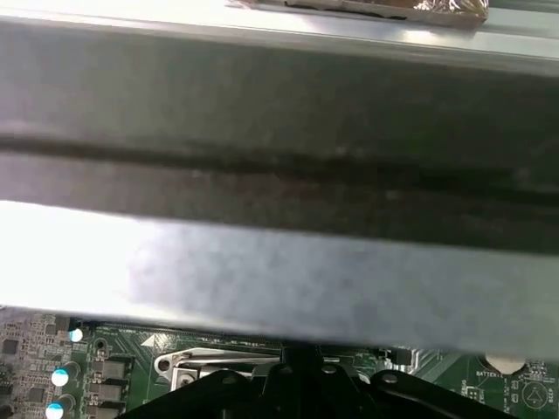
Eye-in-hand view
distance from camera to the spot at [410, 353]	6.6 inches
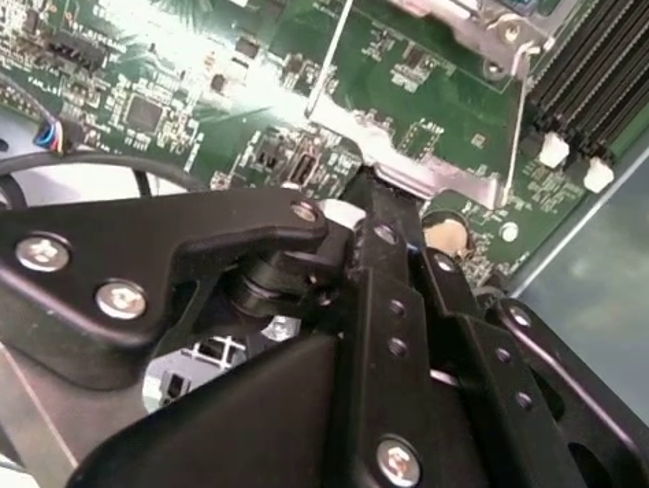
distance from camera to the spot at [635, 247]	7.1 inches
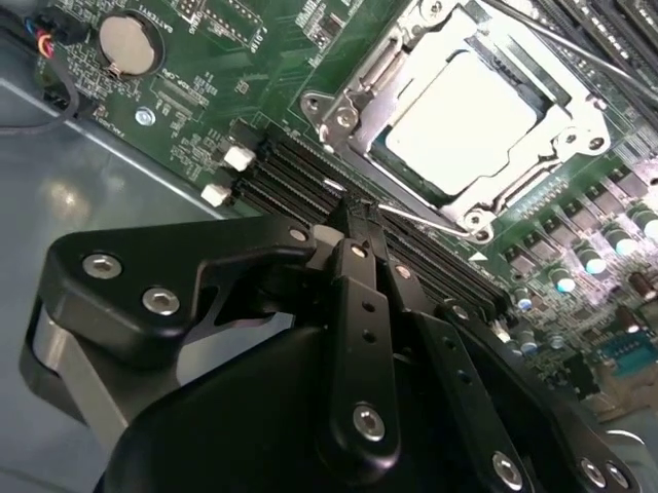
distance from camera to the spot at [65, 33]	5.5 inches
